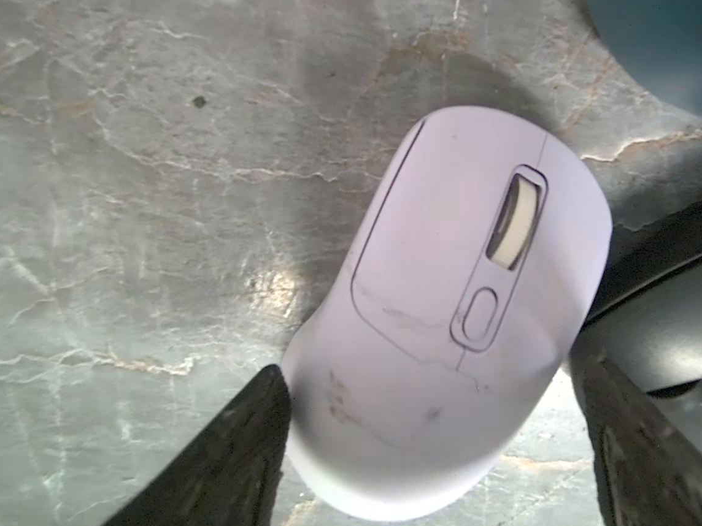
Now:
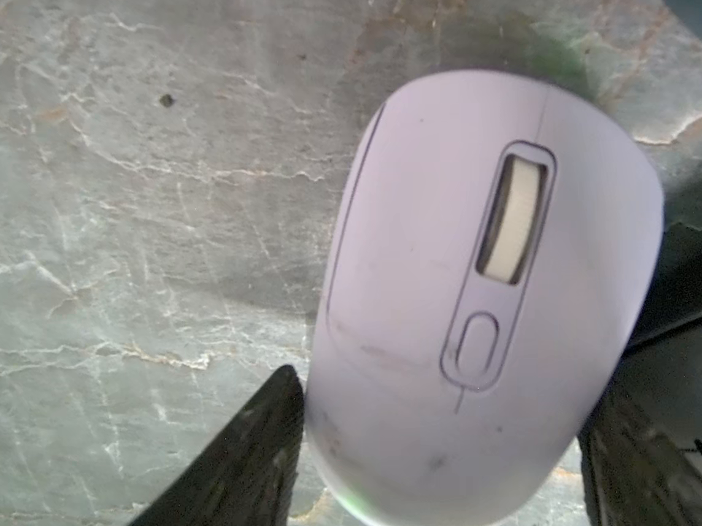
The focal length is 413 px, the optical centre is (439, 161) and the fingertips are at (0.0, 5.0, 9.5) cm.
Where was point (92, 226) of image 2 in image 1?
[91, 220]
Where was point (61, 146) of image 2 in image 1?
[77, 139]
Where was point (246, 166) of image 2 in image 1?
[266, 165]
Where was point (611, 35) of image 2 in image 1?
[572, 77]
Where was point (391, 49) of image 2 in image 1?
[408, 73]
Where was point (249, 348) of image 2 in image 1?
[239, 349]
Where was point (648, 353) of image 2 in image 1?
[601, 322]
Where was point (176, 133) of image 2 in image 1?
[202, 132]
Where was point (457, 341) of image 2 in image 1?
[465, 309]
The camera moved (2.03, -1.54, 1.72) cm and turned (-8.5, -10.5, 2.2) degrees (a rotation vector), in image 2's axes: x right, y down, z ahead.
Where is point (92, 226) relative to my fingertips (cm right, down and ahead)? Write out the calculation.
In image 1: (91, 220)
Lens distortion: small
Without the rotation = (91, 220) rotated by (8.5, 10.5, -2.2) degrees = (208, 165)
Disparity in x = 208 - 92 = 116 px
Pixels from centre = 208 - 439 = -231 px
Depth = (focal length * move right - pixels from centre * move ahead) / disparity = (413 * 2.03 - (-231) * 1.72) / 116 = (838.39 - (-397.32)) / 116 = 1235.71 / 116 = 10.7 cm
Right of the camera = (x - centre x) * depth / focal length = (92 - 439) * 10.7 / 413 = -9.0 cm
Down from the camera = (y - centre y) * depth / focal length = (226 - 161) * 10.7 / 413 = 1.7 cm
From the fingertips = (right, down, depth) - fingertips = (-9.0, 1.7, 10.7) - (0.0, 5.0, 9.5) = (-9.0, -3.3, 1.2) cm
Would closing now pinch that exact spot? no
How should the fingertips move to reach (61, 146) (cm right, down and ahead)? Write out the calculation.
In image 1: (77, 139)
Lens distortion: small
Without the rotation = (77, 139) rotated by (8.5, 10.5, -2.2) degrees = (188, 94)
Disparity in x = 188 - 61 = 127 px
Pixels from centre = 188 - 439 = -251 px
Depth = (focal length * move right - pixels from centre * move ahead) / disparity = (413 * 2.03 - (-251) * 1.72) / 127 = (838.39 - (-431.72)) / 127 = 1270.11 / 127 = 10.0 cm
Right of the camera = (x - centre x) * depth / focal length = (61 - 439) * 10.0 / 413 = -9.2 cm
Down from the camera = (y - centre y) * depth / focal length = (146 - 161) * 10.0 / 413 = -0.4 cm
From the fingertips = (right, down, depth) - fingertips = (-9.2, -0.4, 10.0) - (0.0, 5.0, 9.5) = (-9.2, -5.4, 0.5) cm
Would closing now pinch that exact spot? no
